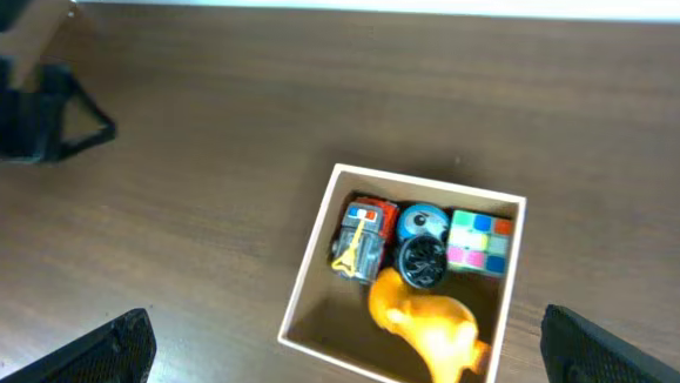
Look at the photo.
Compared to the spot at pixel (x=270, y=362), how much farther from the lens is the spot at pixel (x=168, y=153)?
Answer:
16.0 cm
Is the distance from the camera to the spot at pixel (x=423, y=135) smaller than the distance from the camera to the spot at pixel (x=264, y=121)?
Answer:
Yes
Is the camera more than 70 cm away from the spot at pixel (x=473, y=74)?
Answer:
No
